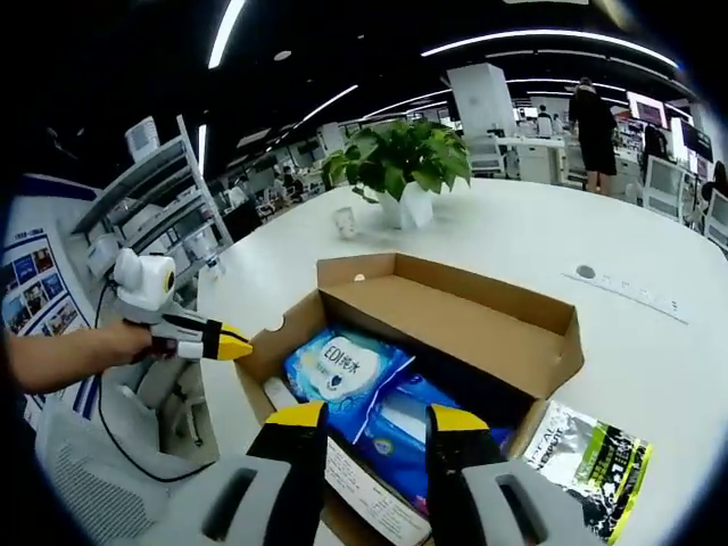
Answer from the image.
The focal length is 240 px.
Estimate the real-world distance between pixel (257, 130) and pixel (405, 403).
Roughly 6.269 m in a straight line.
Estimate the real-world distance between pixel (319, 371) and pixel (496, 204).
Roughly 0.671 m in a straight line.
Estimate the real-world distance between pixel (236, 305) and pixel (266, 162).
Roughly 6.283 m in a straight line.
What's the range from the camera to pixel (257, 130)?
It's roughly 4.212 m from the lens.
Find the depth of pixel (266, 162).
Maybe 5.204 m.
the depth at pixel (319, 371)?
Somewhere near 0.276 m.
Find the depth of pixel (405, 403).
The depth is 0.187 m.
